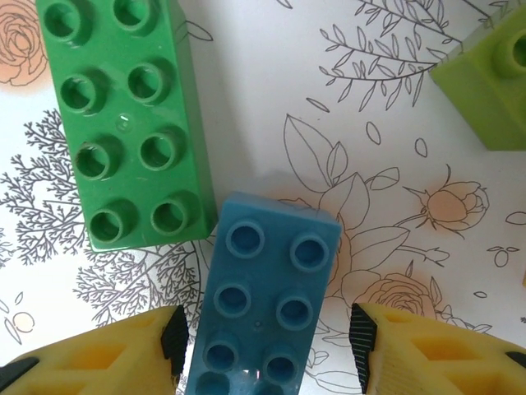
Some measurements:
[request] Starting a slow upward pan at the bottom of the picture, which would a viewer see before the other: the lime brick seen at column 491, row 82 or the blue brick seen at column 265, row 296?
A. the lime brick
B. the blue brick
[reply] B. the blue brick
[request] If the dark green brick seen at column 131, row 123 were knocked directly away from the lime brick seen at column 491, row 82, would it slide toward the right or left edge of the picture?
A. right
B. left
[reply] B. left
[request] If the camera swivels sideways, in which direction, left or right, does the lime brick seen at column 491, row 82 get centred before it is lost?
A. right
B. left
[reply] A. right
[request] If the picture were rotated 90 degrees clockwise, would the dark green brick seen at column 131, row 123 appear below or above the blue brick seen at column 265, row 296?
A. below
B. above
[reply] B. above
